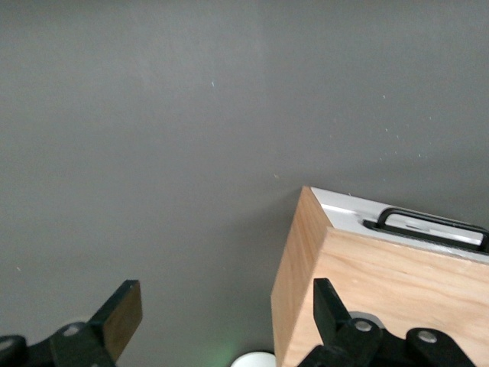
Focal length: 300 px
what is distance of the black handle @ (379, 225) to the camera
Roughly is fine. Answer in a sentence.
From the viewpoint of this photo, the black handle @ (379, 225) is 42 cm away.
Determine the left-right offset of the black handle @ (379, 225) from the fingertips. Roughly is fine. Answer in a sentence.
The left-right offset of the black handle @ (379, 225) with respect to the end effector is 20 cm right.
